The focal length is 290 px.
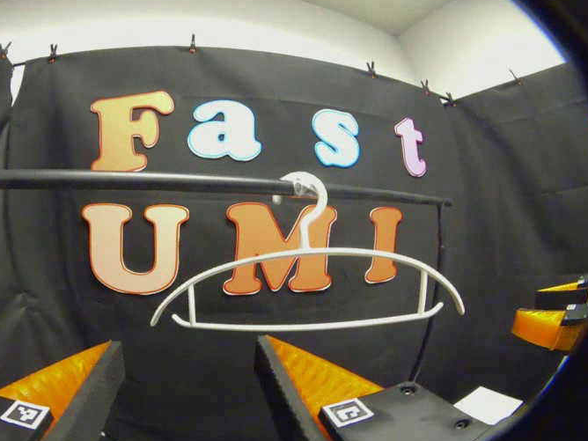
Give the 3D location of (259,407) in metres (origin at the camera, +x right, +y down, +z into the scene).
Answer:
(-0.051, 0.811, 0.872)

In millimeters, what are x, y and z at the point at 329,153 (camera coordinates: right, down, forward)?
(132, -249, 934)

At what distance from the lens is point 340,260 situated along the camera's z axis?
3.016ft

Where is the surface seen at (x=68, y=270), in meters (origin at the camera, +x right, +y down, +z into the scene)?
(-0.685, 0.192, 0.657)

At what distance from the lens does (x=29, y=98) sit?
63.5 cm

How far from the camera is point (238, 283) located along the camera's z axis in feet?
2.700

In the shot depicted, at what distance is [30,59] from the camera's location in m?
0.672

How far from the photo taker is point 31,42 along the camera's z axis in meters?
0.671

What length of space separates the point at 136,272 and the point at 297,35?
1357mm

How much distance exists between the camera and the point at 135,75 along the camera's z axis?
32.31 inches

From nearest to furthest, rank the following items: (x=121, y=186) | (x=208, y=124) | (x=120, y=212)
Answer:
(x=121, y=186)
(x=120, y=212)
(x=208, y=124)

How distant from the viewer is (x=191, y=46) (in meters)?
0.898

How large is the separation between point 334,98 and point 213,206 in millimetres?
674

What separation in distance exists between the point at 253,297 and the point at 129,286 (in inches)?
15.06

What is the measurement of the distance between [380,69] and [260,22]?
2.159 feet

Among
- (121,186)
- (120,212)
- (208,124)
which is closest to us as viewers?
(121,186)

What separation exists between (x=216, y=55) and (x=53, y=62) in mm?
738

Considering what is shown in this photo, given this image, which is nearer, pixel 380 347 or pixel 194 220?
pixel 194 220

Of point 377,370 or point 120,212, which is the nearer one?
point 120,212

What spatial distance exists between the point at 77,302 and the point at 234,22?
1489 millimetres

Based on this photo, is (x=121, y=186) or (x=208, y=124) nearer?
(x=121, y=186)

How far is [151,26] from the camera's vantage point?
89.6cm

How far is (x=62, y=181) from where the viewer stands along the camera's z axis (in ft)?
0.542
